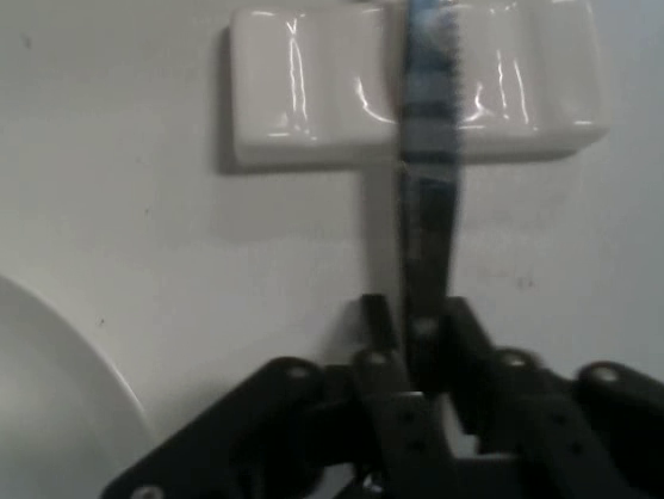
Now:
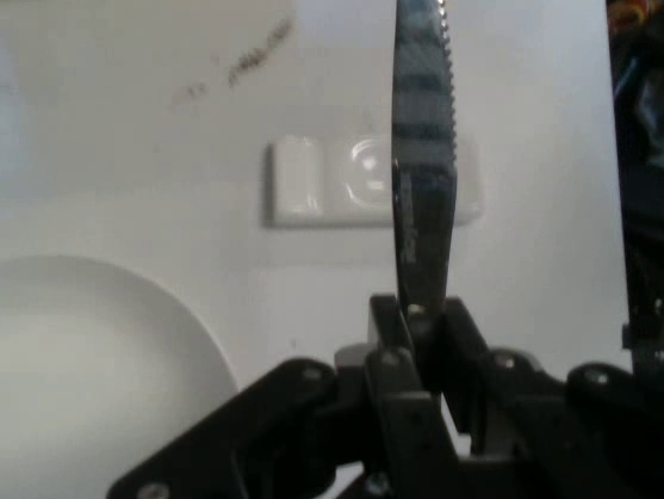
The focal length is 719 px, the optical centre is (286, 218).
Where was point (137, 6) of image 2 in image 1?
out of view
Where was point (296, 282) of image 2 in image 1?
[277, 263]
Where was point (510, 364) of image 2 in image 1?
on the gripper
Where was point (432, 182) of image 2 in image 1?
moved
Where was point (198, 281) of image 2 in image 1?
[105, 267]
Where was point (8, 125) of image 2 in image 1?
out of view
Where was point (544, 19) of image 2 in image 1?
out of view
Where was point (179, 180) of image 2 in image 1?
[66, 92]
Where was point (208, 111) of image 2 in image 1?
out of view
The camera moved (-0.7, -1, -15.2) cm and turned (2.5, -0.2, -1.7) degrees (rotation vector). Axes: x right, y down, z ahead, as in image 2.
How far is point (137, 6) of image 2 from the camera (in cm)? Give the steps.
In image 1: out of view, so can't triangulate
Depth ≈ 37.0 cm
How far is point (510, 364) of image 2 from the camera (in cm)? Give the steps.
In image 1: it moves with the camera, so can't triangulate
Depth ≈ 13.6 cm
